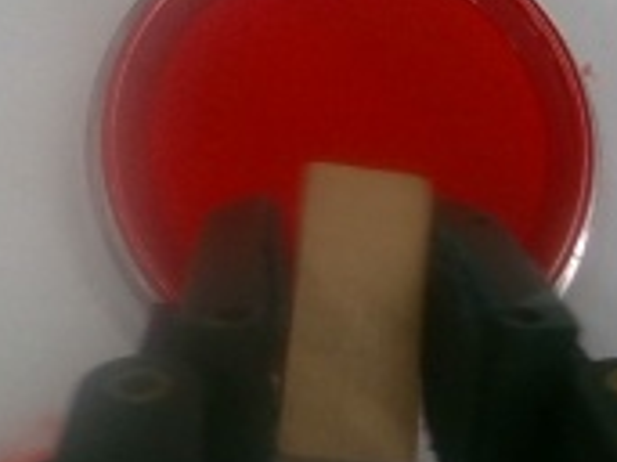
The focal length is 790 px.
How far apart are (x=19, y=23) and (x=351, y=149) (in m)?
0.062

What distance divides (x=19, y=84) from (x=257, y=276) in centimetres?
7.0

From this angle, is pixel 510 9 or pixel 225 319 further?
pixel 510 9

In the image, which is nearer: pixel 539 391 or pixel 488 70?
pixel 539 391

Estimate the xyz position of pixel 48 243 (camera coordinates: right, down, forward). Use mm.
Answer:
(-43, 2, 127)

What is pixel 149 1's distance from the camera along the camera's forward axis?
0.121m

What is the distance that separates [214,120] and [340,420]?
0.174ft

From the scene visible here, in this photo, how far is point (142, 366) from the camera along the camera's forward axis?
2.96 inches

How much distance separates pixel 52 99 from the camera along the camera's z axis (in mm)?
132

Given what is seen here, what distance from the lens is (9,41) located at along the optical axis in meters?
0.133

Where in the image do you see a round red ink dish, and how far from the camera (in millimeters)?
[348, 95], 125 millimeters

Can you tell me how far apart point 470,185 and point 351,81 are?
0.082 ft

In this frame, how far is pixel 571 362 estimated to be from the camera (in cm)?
7.6

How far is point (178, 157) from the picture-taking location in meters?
0.118

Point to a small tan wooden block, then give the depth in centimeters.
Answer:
(348, 326), 9.3 centimeters

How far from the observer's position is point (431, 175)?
123 mm

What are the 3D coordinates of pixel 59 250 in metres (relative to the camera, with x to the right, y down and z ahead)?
(-0.041, 0.003, 0.127)

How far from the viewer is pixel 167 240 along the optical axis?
0.375ft

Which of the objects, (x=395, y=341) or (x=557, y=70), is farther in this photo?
(x=557, y=70)
